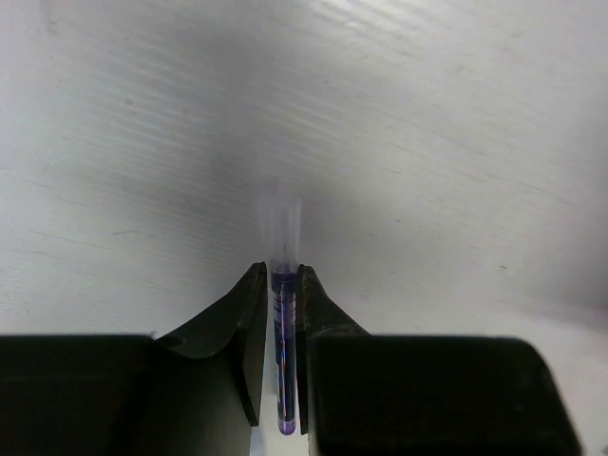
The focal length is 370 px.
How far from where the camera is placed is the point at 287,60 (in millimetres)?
124

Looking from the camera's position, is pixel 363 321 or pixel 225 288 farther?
pixel 363 321

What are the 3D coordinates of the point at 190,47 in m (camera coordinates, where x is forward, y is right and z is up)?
(0.119, -0.034, 0.059)

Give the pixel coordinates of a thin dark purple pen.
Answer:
(282, 332)

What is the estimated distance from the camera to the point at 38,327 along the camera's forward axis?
0.178 m

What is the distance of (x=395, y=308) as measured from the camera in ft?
0.632

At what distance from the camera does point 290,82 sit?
0.419ft

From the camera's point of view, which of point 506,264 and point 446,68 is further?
point 506,264

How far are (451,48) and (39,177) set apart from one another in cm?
15.5

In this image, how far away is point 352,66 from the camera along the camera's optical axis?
12.7 cm

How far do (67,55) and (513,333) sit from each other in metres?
0.248

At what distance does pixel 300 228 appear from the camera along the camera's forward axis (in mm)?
161

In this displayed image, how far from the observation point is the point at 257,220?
157 mm

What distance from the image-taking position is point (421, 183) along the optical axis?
0.506ft

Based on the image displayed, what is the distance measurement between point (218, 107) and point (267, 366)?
0.139 meters

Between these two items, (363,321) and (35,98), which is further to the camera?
(363,321)

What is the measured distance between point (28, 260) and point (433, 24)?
18.2 cm

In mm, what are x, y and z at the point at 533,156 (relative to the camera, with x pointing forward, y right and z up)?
(152, 97, 31)
